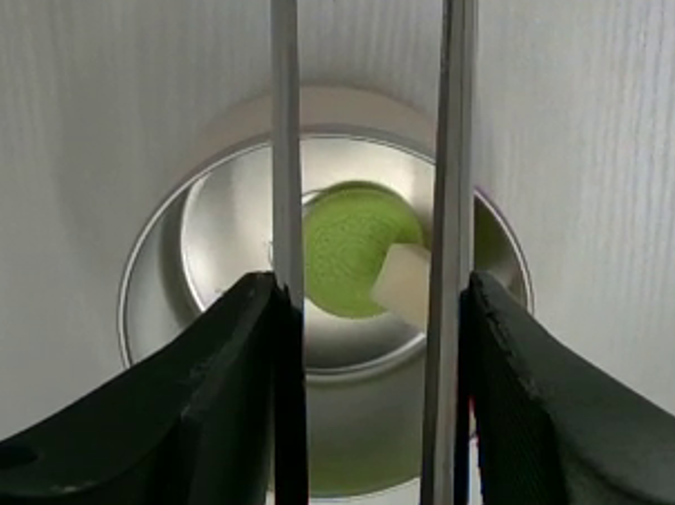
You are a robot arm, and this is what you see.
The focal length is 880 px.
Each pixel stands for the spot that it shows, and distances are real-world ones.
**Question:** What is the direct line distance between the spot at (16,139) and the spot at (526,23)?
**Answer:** 6.8 in.

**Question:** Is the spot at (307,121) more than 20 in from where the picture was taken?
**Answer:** No.

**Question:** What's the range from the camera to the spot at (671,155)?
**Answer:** 11.6 in.

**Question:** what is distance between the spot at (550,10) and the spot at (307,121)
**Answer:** 3.5 in.

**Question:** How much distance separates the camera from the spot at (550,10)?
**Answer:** 10.8 in.

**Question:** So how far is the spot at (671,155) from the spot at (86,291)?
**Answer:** 8.2 in.

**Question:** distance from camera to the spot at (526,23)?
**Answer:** 10.9 in.

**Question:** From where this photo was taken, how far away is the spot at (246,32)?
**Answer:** 10.9 in.

